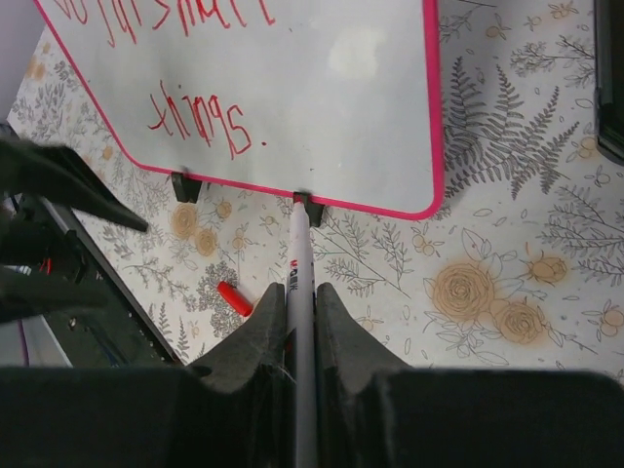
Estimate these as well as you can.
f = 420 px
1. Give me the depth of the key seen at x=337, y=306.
The camera can't see the key from here.
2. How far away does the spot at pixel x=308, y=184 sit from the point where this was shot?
Around 32.9 cm.
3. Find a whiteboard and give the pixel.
x=326, y=107
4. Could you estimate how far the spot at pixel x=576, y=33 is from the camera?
Around 27.9 cm.
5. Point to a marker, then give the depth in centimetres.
x=300, y=249, 15.9 cm
